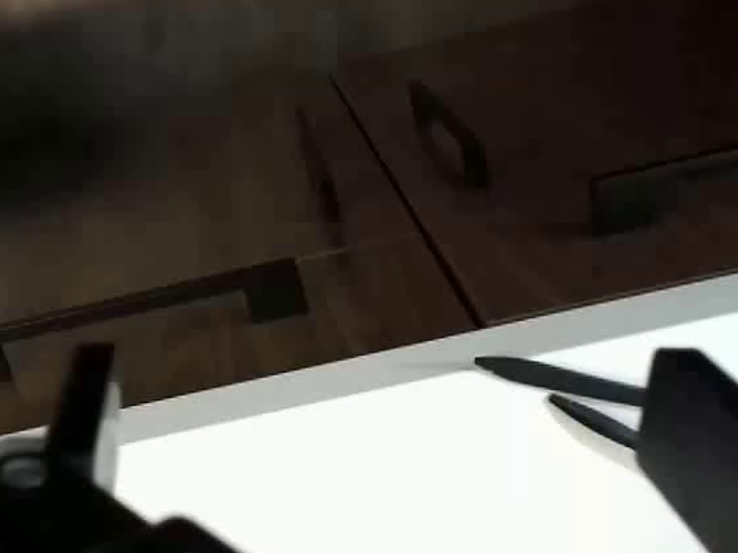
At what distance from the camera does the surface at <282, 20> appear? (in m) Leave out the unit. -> 1.239
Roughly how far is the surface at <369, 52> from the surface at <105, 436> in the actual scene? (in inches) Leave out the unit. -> 46.5
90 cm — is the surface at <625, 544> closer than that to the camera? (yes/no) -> Yes.
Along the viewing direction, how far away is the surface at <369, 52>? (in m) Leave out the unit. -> 1.268
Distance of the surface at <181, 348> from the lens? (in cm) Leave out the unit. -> 55.6
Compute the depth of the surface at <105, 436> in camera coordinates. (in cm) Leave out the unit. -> 12.9
